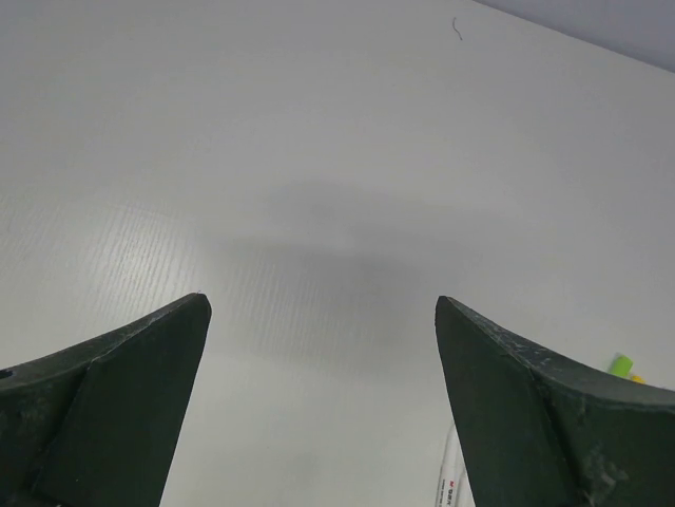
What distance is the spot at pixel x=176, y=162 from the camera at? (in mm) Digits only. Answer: 329
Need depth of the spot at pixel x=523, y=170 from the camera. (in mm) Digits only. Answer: 415
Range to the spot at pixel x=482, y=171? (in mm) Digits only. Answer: 401
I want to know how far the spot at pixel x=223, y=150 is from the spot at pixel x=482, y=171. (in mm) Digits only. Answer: 244
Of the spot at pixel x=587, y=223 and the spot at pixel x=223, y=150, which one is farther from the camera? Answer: spot at pixel x=587, y=223
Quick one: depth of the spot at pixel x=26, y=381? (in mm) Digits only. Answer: 71
